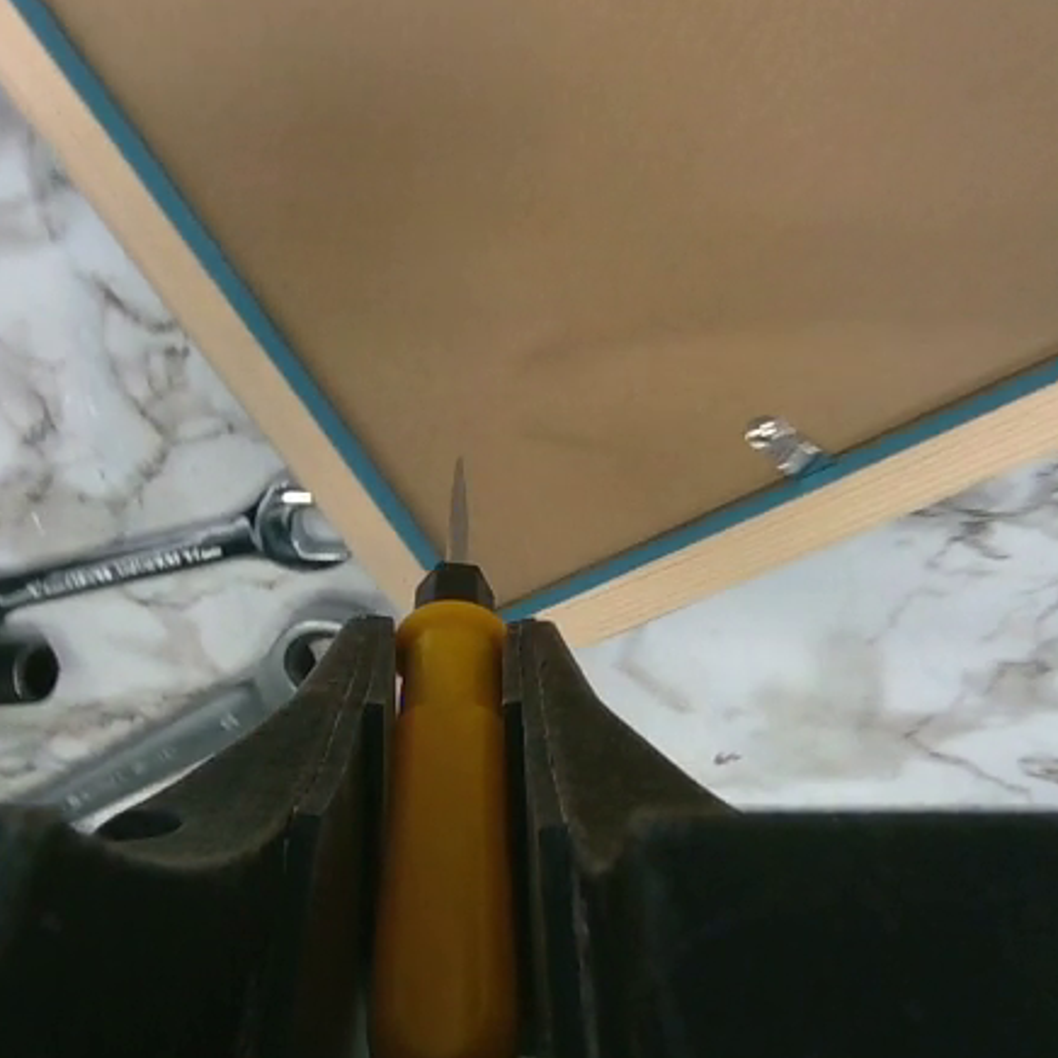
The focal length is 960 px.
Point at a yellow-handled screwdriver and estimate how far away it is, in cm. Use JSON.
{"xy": [445, 852], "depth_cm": 10.1}
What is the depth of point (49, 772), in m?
0.34
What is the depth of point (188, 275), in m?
0.22
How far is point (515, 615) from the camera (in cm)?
25.2
